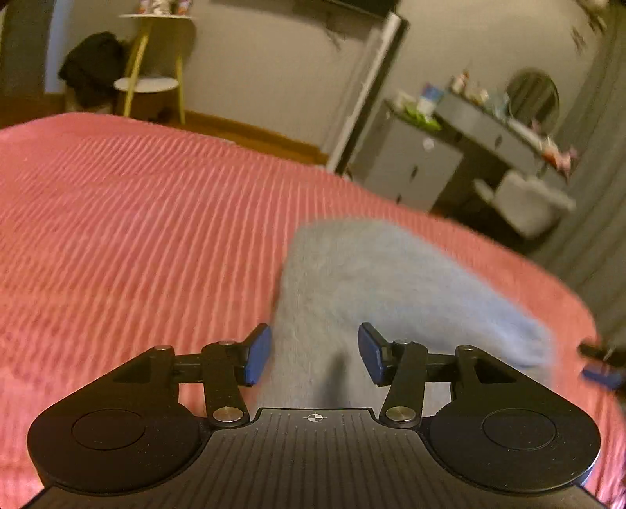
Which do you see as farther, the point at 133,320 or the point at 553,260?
the point at 553,260

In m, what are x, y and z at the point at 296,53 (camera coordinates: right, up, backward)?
(-0.115, 1.166, -1.374)

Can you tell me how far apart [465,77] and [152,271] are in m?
1.745

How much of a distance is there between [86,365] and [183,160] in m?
0.320

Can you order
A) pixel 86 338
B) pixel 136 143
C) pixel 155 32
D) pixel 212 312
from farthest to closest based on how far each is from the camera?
pixel 155 32
pixel 136 143
pixel 212 312
pixel 86 338

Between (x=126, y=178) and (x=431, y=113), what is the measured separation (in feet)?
5.152

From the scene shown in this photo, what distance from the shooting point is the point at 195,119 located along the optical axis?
160.3 cm

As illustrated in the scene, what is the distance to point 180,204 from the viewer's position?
1.066 ft

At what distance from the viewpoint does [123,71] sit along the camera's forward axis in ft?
3.774

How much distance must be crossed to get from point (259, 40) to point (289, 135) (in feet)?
2.103

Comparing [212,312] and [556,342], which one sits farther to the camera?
[556,342]

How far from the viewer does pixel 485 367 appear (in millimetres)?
81

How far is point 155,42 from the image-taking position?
1.215 m

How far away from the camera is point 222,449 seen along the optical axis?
49 mm

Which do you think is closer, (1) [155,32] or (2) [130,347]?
(2) [130,347]

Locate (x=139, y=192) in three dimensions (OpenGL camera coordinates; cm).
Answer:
(-22.4, 8.1, -31.3)

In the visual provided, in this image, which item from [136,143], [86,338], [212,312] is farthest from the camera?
[136,143]

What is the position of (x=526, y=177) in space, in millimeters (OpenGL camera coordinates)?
(1136, 432, -1238)

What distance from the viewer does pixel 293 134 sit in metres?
1.702

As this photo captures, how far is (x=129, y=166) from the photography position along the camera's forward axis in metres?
0.339

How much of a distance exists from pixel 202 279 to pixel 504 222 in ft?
5.449

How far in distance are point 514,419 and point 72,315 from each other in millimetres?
293

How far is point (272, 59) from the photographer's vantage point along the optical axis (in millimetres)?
1396
